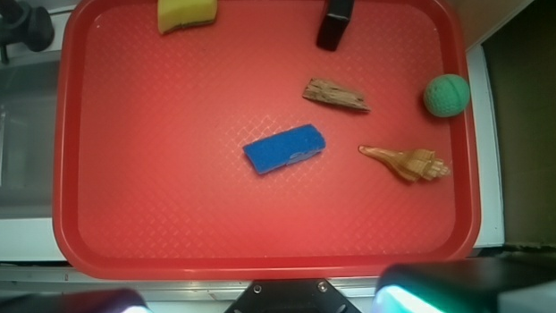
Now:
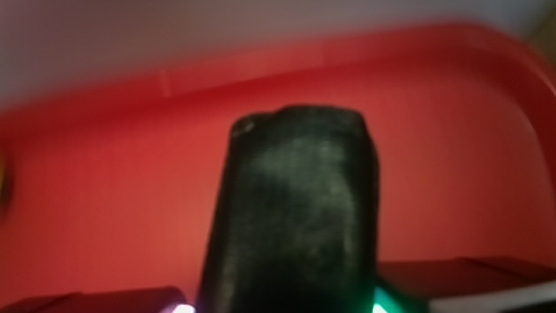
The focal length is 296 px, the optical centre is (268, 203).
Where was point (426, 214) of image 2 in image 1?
[388, 61]
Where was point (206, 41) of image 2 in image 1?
out of view
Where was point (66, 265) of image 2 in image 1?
[238, 56]
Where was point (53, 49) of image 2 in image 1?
out of view
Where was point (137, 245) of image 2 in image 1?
[270, 53]
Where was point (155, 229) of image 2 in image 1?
[279, 48]
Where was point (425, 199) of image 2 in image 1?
[388, 55]
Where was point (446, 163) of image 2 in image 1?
[399, 43]
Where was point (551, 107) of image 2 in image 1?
[446, 28]
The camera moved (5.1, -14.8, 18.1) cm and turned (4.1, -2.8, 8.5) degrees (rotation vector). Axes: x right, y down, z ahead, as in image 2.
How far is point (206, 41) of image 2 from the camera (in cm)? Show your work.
In image 1: out of view, so can't triangulate
Estimated depth: about 12.5 cm
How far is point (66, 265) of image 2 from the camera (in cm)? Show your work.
In image 1: (238, 56)
Lens distortion: too large to triangulate
Estimated depth: about 12.2 cm
